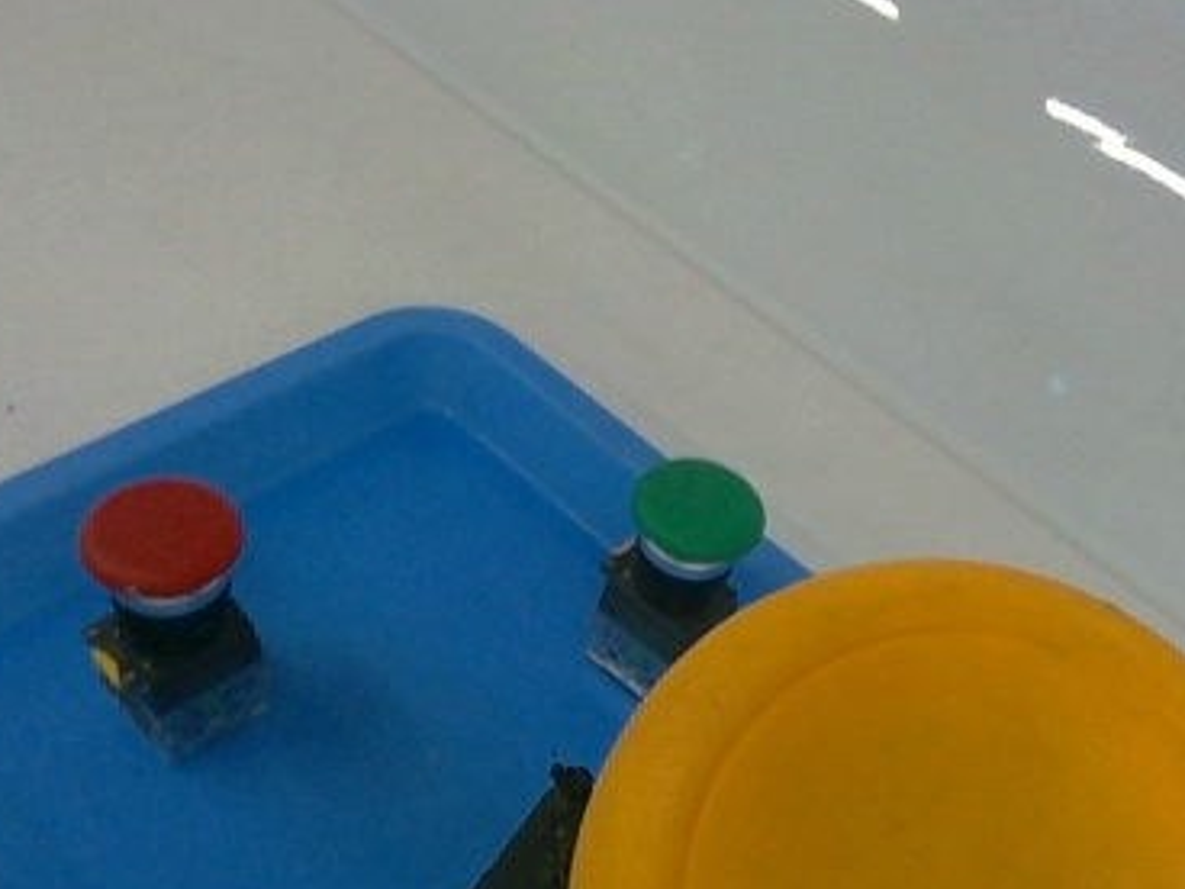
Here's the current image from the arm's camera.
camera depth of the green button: 356 mm
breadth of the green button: 36 mm
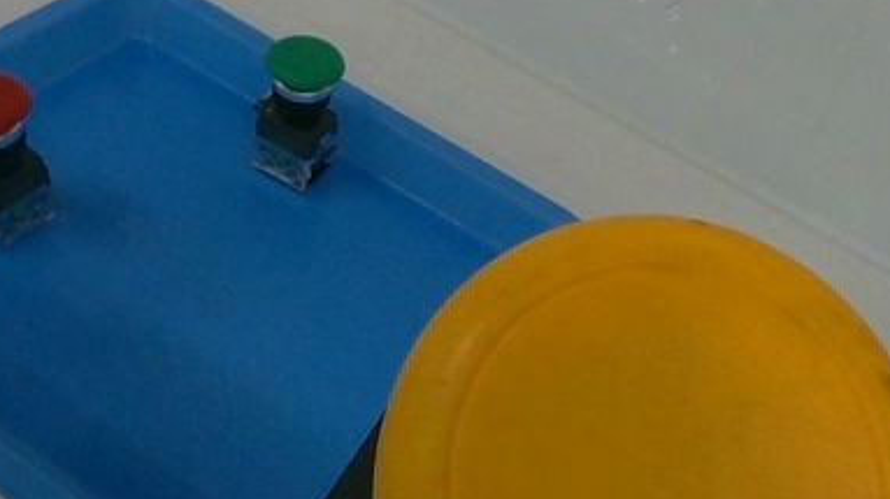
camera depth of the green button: 440 mm
